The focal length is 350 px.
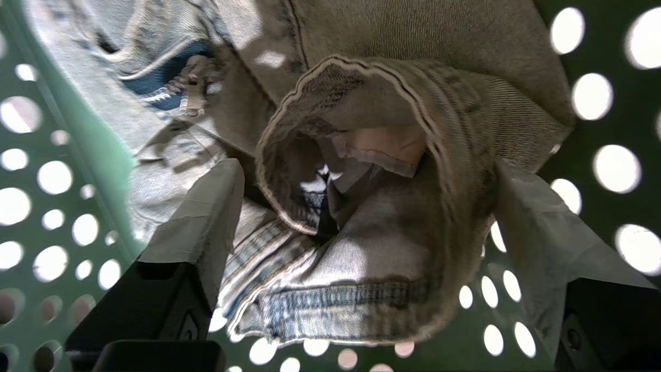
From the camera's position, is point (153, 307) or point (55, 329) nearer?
point (153, 307)

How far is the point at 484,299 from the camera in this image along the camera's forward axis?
0.190 metres

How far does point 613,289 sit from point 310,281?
12.1 centimetres

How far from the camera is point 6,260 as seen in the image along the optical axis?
175 mm

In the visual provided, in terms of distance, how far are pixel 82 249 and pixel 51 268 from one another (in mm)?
20

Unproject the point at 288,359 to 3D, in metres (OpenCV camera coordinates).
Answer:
(-0.026, 0.110, 0.221)

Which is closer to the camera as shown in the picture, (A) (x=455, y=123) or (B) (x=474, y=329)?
(A) (x=455, y=123)

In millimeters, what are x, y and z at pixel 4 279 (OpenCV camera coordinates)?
(-160, 46, 174)

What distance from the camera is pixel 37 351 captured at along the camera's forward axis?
0.601 ft

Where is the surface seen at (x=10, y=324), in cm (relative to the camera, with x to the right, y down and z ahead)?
(-15.7, 6.8, 17.3)

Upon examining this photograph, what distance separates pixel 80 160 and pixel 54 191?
25mm

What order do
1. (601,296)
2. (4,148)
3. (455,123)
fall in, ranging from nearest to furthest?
1. (601,296)
2. (455,123)
3. (4,148)

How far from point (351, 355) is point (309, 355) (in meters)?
0.027

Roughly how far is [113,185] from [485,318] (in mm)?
239

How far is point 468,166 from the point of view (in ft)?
0.366

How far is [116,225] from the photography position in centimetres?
23.7

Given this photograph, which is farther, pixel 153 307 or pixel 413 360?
pixel 413 360

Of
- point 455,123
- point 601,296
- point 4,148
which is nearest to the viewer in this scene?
point 601,296

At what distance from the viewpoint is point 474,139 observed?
4.51 inches

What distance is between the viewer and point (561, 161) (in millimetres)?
131

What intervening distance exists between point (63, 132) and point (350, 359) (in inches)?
8.73

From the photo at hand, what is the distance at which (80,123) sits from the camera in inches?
8.26

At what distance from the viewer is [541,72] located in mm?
127
